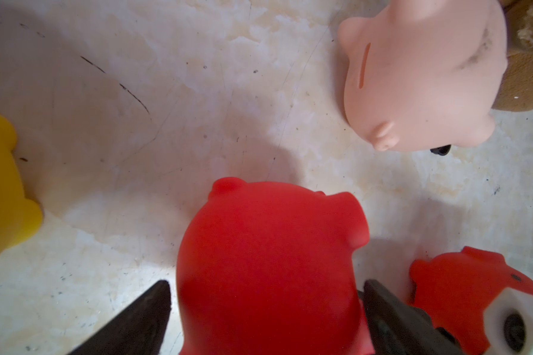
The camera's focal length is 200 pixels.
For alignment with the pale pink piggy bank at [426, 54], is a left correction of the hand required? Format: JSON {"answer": false}
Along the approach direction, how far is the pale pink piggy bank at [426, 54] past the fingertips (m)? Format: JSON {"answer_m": 0.081}
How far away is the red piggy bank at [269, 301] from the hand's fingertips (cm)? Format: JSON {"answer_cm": 2.2}
